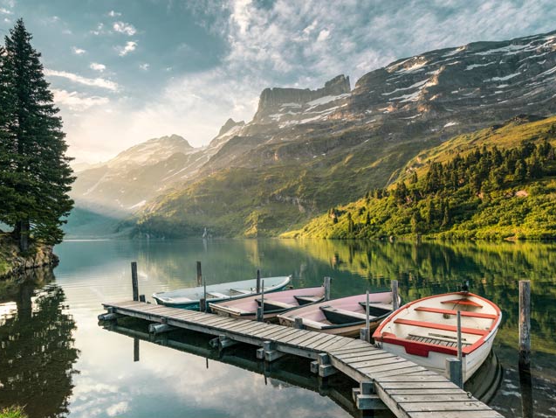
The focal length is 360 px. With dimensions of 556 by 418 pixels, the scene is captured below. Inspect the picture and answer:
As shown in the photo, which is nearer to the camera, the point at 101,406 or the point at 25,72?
the point at 101,406

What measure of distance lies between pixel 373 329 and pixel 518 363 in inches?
247

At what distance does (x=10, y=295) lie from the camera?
103ft

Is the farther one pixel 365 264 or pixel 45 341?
pixel 365 264

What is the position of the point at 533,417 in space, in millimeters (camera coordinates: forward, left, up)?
(11470, -7738, -6342)

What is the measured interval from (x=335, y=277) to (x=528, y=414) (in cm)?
3485

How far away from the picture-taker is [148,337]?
20.7m

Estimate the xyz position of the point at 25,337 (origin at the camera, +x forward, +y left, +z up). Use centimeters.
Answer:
(1929, 1441, -731)

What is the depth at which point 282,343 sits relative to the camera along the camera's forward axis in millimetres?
15955

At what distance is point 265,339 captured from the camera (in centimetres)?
1664

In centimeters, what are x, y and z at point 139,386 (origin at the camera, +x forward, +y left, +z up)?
(1386, 557, -708)

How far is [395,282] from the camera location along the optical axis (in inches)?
859

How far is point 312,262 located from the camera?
6617cm

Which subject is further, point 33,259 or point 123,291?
point 33,259

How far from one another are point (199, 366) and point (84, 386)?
4.78m

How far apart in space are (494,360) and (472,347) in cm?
468

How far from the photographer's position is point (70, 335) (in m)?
20.5

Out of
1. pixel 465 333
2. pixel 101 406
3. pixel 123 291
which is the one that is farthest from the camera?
pixel 123 291

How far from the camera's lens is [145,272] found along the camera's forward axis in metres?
57.2

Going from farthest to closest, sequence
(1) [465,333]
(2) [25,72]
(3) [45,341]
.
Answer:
(2) [25,72] > (3) [45,341] > (1) [465,333]

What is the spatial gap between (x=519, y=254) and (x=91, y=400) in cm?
6673

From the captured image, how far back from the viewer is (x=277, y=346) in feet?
53.2

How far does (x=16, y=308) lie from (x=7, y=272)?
19.7m
